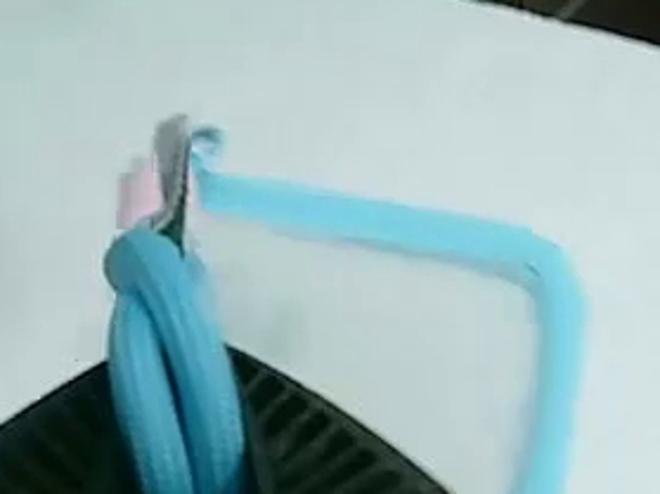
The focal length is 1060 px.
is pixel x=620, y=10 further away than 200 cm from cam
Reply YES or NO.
NO
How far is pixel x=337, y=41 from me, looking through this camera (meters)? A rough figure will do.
I'd say 0.63 m.
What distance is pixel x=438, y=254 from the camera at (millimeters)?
486 mm from the camera.
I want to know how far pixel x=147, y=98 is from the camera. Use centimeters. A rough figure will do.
The camera is 61 cm from pixel x=147, y=98.
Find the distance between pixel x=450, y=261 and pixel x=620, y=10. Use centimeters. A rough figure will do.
Somewhere around 117 cm.
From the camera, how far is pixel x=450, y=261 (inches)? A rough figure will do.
19 in.
